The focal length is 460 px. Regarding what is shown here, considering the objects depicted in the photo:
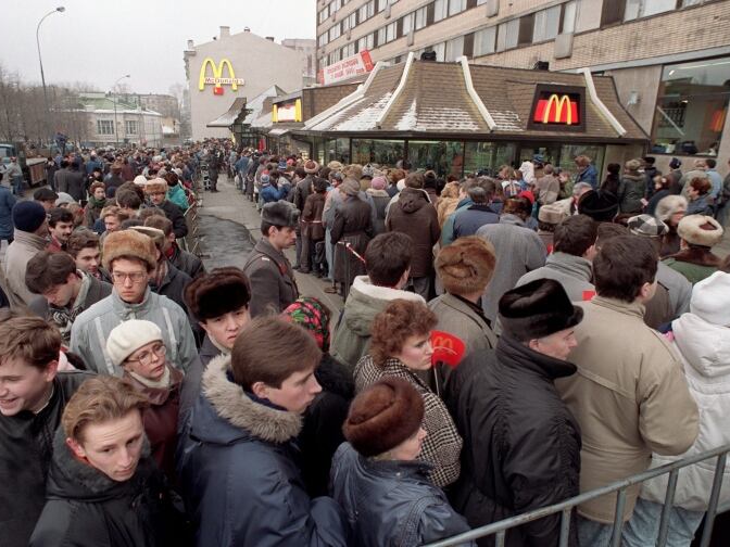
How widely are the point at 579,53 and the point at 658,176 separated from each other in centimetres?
1328

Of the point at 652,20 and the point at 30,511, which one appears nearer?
the point at 30,511

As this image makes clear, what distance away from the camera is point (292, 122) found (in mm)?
20314

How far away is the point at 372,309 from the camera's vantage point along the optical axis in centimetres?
262

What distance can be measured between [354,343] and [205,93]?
68565 millimetres

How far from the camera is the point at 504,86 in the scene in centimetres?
1419

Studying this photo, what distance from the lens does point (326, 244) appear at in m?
8.45

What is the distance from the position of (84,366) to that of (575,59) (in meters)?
23.8

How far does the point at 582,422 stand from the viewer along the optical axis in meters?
2.23

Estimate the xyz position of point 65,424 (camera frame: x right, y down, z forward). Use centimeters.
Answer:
(-107, 54, 165)

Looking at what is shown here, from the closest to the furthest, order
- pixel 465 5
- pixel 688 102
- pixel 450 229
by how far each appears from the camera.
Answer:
pixel 450 229 < pixel 688 102 < pixel 465 5

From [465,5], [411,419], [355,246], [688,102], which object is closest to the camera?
[411,419]

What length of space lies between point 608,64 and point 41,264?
2184cm

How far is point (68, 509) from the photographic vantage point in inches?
61.0

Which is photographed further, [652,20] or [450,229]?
[652,20]

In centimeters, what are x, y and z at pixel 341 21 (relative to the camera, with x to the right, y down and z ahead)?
(-259, -2798, 5149)

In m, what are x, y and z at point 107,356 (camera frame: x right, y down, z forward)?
(-1.56, 0.50, 2.81)

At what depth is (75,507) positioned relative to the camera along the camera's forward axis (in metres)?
1.56

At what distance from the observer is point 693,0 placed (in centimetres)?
1569

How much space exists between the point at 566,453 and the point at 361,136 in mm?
12977

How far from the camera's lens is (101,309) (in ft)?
9.55

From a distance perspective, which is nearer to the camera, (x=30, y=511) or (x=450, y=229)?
(x=30, y=511)

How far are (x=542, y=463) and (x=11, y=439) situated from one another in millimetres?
2146
